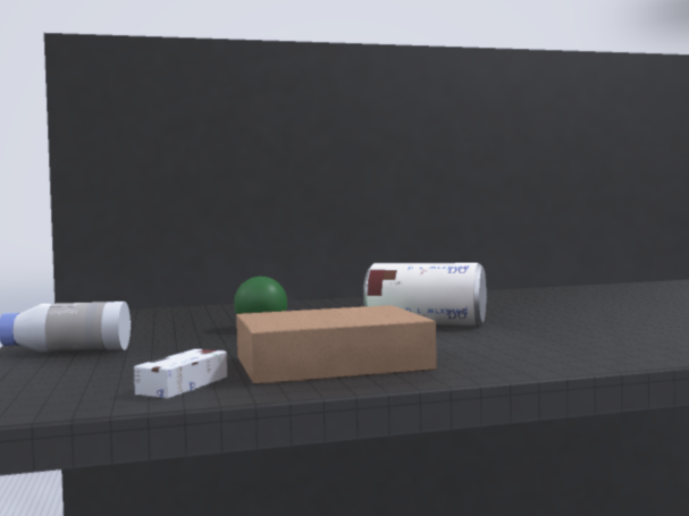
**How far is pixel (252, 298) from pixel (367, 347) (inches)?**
9

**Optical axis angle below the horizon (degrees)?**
3

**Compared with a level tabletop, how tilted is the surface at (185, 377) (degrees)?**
90

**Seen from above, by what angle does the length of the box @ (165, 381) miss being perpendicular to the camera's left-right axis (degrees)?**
26

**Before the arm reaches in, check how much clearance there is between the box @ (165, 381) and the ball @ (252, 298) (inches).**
8

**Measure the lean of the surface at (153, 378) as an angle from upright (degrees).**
0

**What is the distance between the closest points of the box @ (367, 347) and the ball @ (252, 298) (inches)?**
5

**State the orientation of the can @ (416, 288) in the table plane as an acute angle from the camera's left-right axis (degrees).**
18

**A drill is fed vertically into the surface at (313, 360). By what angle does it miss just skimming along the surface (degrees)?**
0

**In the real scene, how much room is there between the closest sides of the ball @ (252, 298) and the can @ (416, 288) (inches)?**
3

